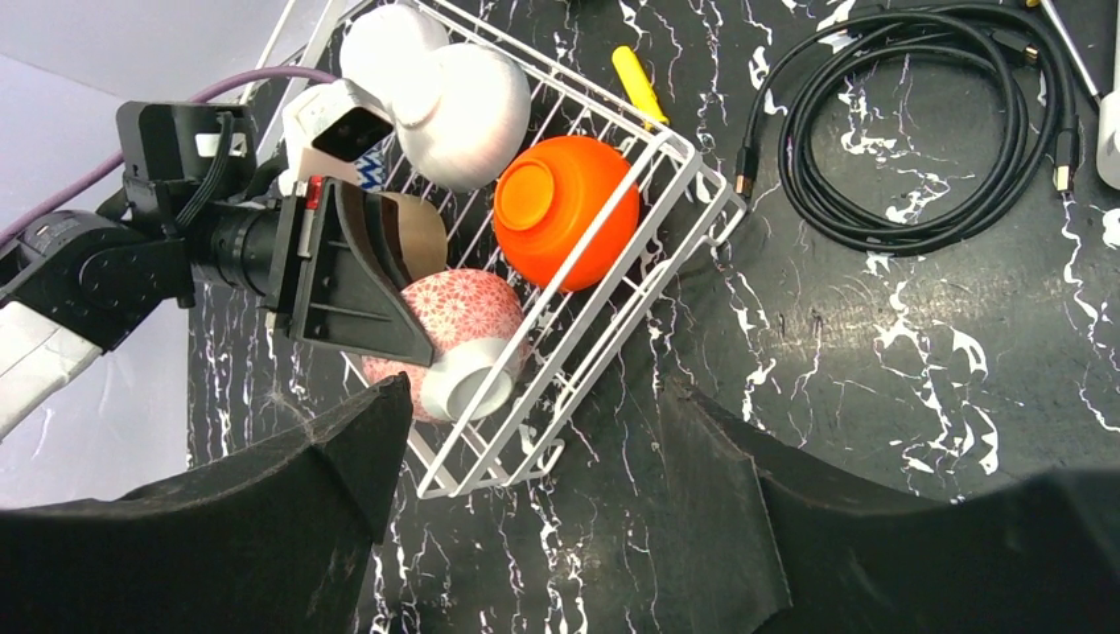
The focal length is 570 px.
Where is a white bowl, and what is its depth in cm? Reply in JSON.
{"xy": [460, 111], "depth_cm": 42.0}
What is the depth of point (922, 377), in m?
0.328
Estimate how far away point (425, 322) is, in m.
0.346
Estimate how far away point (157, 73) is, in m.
0.785
